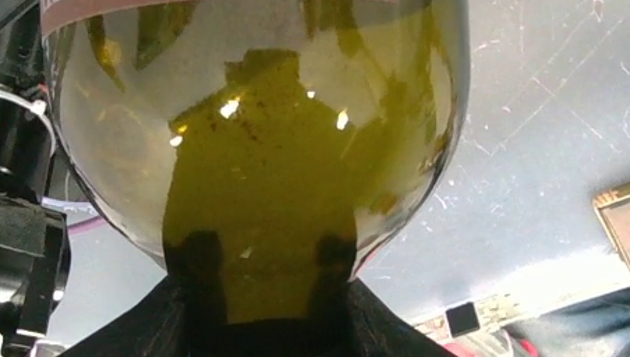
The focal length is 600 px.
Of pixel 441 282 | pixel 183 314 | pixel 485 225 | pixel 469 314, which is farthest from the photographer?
pixel 469 314

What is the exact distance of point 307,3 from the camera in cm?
7.4

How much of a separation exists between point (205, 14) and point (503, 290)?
1.902 ft

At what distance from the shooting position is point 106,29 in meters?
0.077

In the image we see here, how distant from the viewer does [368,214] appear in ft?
0.297

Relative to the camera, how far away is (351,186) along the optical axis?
0.085 metres

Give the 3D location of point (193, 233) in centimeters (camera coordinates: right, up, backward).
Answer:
(-1.7, -0.8, -8.5)

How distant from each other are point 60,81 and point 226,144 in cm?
2.8

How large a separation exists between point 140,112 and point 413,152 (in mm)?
39

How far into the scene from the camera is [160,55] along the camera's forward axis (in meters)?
0.075

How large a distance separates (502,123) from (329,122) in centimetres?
34.1

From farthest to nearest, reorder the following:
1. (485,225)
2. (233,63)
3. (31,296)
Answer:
1. (485,225)
2. (31,296)
3. (233,63)

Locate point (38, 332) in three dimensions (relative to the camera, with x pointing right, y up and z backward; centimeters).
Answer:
(-11.4, -6.4, -23.9)

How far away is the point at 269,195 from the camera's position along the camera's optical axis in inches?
3.20

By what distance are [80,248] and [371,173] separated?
425mm

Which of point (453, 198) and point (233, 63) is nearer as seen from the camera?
point (233, 63)

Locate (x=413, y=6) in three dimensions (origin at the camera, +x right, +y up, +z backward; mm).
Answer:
(13, 23, -82)

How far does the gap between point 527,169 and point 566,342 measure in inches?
18.38

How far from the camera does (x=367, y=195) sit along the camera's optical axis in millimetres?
88

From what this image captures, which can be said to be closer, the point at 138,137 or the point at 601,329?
the point at 138,137

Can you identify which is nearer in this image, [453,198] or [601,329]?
[453,198]

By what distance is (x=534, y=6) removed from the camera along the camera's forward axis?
0.324 meters

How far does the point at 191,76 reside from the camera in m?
0.076
